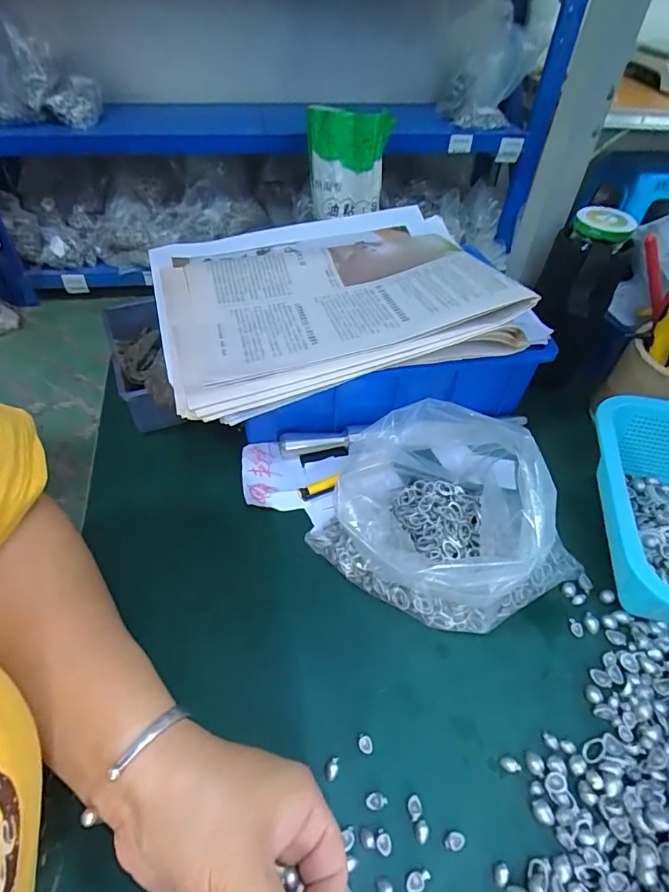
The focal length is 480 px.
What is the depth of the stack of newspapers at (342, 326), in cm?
43.6
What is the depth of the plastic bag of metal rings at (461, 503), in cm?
34.8
